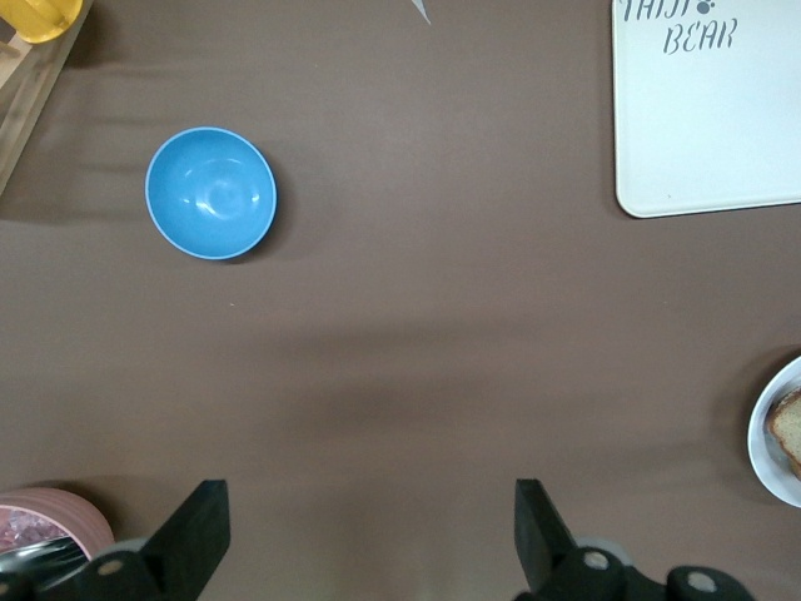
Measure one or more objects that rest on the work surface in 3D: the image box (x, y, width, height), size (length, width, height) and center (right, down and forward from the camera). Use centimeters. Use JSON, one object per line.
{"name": "blue bowl", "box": [145, 126, 132, 133], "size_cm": [13.4, 12.5, 5.0], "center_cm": [-20.2, -11.5, 53.3]}

